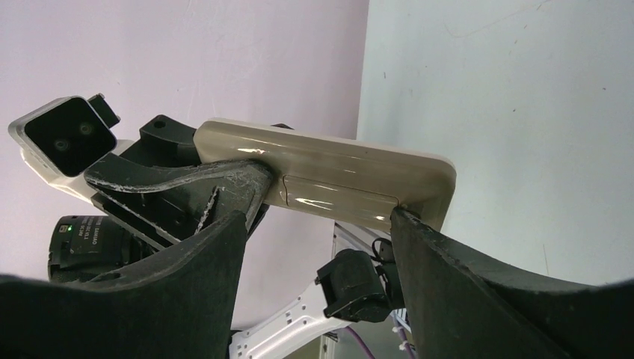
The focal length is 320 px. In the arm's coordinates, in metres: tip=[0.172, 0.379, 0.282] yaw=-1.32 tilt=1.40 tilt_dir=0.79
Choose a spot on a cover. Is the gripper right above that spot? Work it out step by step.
Cover: pixel (340, 196)
Going straight down, the gripper lands at: (361, 217)
Offset right in the picture ≈ -0.003 m
Offset up in the picture ≈ 0.010 m
Picture right, in the arm's axes = (cos(yaw), sin(yaw)) = (cos(-1.32), sin(-1.32)) = (0.248, -0.969)
Picture up, in the arm's axes = (-sin(yaw), cos(yaw)) = (0.969, 0.248)
Move = offset right × picture right + offset up × picture up = -0.003 × (0.248, -0.969) + 0.010 × (0.969, 0.248) = (0.009, 0.005) m
New position = tip + move = (0.172, 0.379) + (0.009, 0.005) = (0.181, 0.384) m
Distance to move = √(0.009² + 0.005²) = 0.010 m
Lined up (within 0.02 m)? 0.010 < 0.02, so yes
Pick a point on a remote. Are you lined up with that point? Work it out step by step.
Remote: pixel (321, 161)
Going straight down, the gripper lands at: (361, 217)
Offset right in the picture ≈ 0.004 m
Offset up in the picture ≈ 0.026 m
Picture right, in the arm's axes = (cos(yaw), sin(yaw)) = (cos(-1.32), sin(-1.32)) = (0.248, -0.969)
Picture up, in the arm's axes = (-sin(yaw), cos(yaw)) = (0.969, 0.248)
Move = offset right × picture right + offset up × picture up = 0.004 × (0.248, -0.969) + 0.026 × (0.969, 0.248) = (0.026, 0.003) m
New position = tip + move = (0.172, 0.379) + (0.026, 0.003) = (0.198, 0.382) m
Distance to move = √(0.026² + 0.003²) = 0.026 m
Lined up (within 0.02 m)? 0.026 ≥ 0.02, so no
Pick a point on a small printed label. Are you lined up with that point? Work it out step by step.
Small printed label: pixel (91, 237)
Going straight down, the gripper lands at: (361, 217)
Offset right in the picture ≈ -0.162 m
Offset up in the picture ≈ -0.015 m
Picture right, in the arm's axes = (cos(yaw), sin(yaw)) = (cos(-1.32), sin(-1.32)) = (0.248, -0.969)
Picture up, in the arm's axes = (-sin(yaw), cos(yaw)) = (0.969, 0.248)
Move = offset right × picture right + offset up × picture up = -0.162 × (0.248, -0.969) + (-0.015) × (0.969, 0.248) = (-0.055, 0.153) m
New position = tip + move = (0.172, 0.379) + (-0.055, 0.153) = (0.117, 0.532) m
Distance to move = √((-0.055)² + 0.153²) = 0.163 m
Lined up (within 0.02 m)? 0.163 ≥ 0.02, so no
